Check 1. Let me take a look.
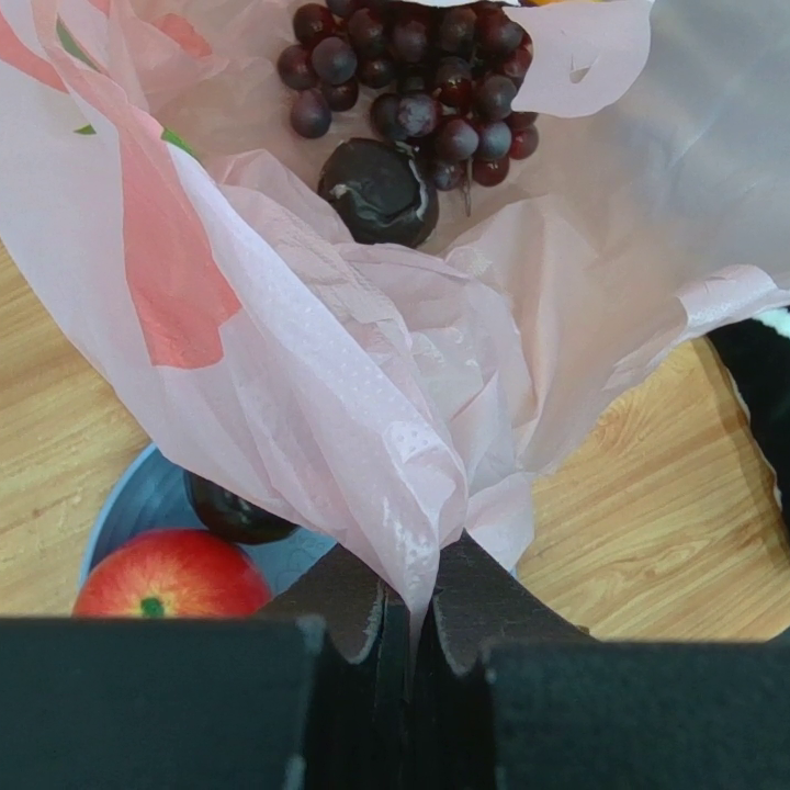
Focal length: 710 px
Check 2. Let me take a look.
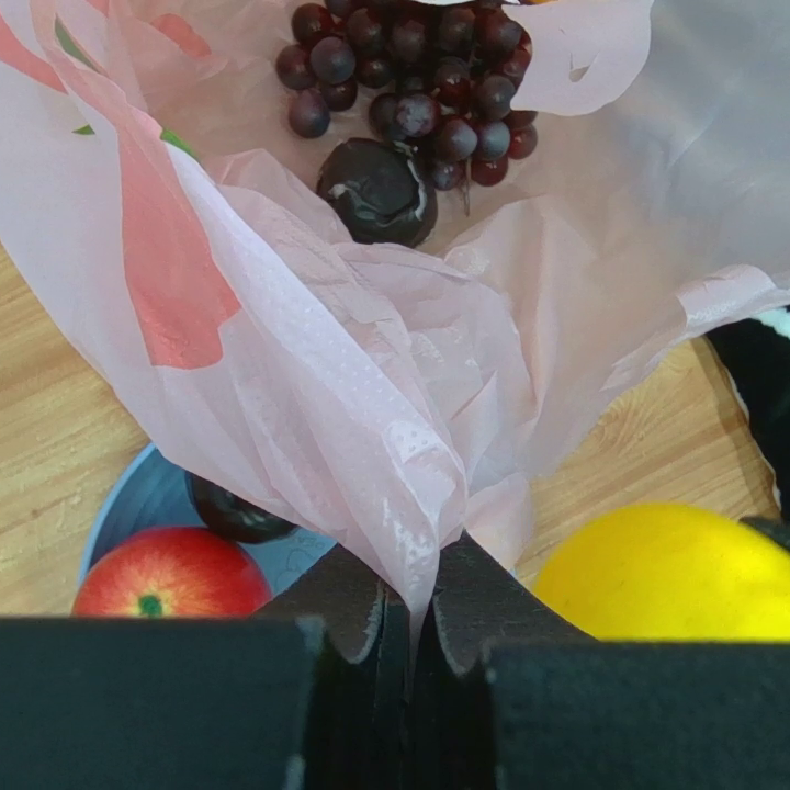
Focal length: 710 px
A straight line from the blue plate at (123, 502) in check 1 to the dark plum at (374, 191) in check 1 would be 17.8 cm long.
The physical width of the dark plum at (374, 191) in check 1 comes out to 5.7 cm.
